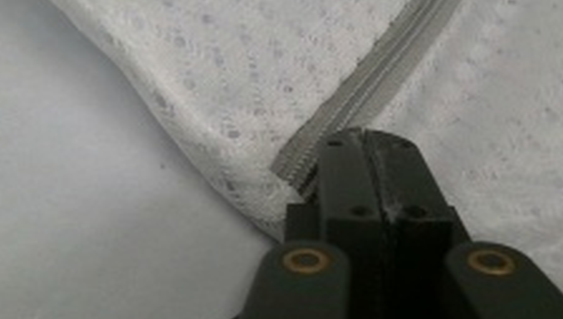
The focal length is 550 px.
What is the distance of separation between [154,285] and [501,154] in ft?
0.25

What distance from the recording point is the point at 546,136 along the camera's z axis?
119 millimetres

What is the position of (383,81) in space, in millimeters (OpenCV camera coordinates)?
(22, -17, 115)

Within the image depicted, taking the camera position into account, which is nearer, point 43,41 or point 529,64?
point 43,41

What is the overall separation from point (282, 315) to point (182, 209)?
0.04 meters

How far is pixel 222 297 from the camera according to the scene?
99 millimetres

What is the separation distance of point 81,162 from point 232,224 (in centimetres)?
2.9

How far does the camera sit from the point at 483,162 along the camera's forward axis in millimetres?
115

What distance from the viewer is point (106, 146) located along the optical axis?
0.323ft

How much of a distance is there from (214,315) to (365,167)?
38 mm

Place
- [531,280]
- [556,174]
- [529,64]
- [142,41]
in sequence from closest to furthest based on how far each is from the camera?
[531,280]
[142,41]
[556,174]
[529,64]

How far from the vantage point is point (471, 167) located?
114 millimetres

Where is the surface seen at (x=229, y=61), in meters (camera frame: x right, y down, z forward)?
(-0.009, -0.017, 0.098)

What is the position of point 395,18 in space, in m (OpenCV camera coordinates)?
(0.027, -0.033, 0.126)

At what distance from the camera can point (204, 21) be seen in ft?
0.32

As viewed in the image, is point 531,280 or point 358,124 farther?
point 358,124

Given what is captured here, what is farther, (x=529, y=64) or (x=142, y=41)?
(x=529, y=64)

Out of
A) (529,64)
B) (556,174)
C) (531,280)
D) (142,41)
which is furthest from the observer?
(529,64)

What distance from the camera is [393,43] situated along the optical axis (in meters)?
0.12

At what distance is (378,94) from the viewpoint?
0.370 feet

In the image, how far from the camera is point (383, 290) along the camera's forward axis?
77 mm

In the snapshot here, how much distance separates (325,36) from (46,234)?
0.06m
